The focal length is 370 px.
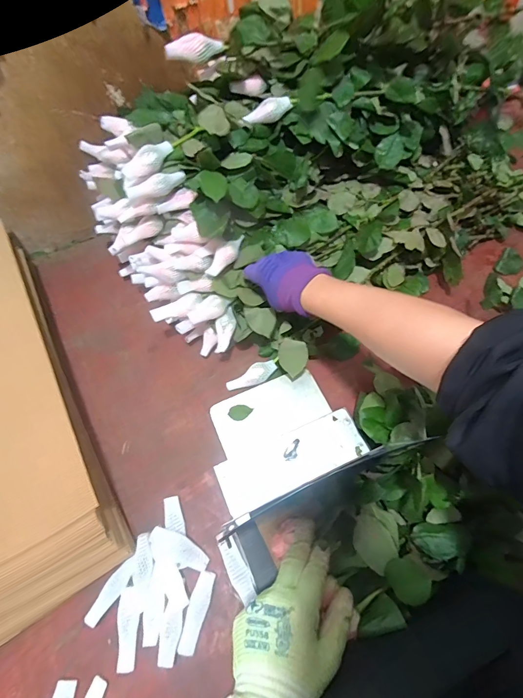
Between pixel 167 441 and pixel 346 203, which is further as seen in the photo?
pixel 346 203

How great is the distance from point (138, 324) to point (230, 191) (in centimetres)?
28.4

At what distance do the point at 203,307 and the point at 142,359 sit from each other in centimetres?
15.7

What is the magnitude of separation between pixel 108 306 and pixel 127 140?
0.286 meters

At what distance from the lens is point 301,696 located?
28.9cm

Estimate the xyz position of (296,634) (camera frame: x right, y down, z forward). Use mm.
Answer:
(29, 240, 309)

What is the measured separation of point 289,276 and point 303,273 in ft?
0.071

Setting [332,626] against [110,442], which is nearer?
[332,626]

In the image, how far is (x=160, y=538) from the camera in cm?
48.4

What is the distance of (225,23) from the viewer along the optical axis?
58.5 cm

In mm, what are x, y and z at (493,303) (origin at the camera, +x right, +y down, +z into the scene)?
(346, -67, 548)

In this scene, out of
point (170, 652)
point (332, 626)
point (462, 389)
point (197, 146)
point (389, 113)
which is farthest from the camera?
point (389, 113)

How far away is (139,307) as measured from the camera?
684mm

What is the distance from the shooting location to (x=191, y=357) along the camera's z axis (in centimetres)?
63.5

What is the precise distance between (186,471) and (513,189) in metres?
0.810

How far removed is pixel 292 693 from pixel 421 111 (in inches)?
31.82

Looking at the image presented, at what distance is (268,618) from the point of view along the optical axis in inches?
12.65

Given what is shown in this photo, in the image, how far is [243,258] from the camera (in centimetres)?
58.8

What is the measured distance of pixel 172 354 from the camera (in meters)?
0.641

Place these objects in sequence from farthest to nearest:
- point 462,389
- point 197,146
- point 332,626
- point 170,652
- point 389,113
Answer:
point 389,113, point 197,146, point 170,652, point 332,626, point 462,389

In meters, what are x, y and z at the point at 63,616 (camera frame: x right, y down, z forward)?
(-0.258, 0.347, 0.479)

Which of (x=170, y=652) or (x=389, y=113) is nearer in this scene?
(x=170, y=652)

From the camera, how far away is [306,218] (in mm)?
611
